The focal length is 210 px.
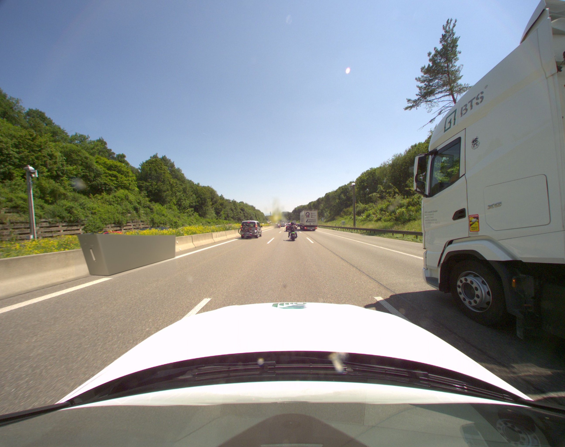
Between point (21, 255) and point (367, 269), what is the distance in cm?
920

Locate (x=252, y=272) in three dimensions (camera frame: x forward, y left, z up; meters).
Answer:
(6.57, 1.07, -1.54)

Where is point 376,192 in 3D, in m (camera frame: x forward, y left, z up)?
(37.65, -16.07, 5.18)

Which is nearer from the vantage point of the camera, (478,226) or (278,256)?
(478,226)

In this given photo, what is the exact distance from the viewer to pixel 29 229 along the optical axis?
77.6 feet

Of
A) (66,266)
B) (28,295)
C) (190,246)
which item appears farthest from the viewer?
(190,246)

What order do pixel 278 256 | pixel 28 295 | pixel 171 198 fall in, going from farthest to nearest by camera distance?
1. pixel 171 198
2. pixel 278 256
3. pixel 28 295

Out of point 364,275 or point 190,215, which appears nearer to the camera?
point 364,275

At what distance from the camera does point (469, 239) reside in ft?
10.6

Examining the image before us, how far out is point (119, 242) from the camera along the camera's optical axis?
8.63 metres

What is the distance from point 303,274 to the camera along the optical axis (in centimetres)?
627

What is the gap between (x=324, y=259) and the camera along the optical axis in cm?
870

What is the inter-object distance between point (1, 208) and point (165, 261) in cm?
2790

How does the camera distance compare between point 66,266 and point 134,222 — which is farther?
point 134,222

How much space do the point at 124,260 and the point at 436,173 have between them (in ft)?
32.2

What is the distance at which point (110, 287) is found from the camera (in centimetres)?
529

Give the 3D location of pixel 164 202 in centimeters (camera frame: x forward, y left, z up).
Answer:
(5935, 3412, 540)

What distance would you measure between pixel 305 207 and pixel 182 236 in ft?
93.2

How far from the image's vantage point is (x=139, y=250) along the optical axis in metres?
8.75

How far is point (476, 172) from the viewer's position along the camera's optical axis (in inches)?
126

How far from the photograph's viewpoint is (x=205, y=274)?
6392 mm

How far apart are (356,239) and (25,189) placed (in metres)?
38.0

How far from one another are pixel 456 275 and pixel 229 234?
20296 mm
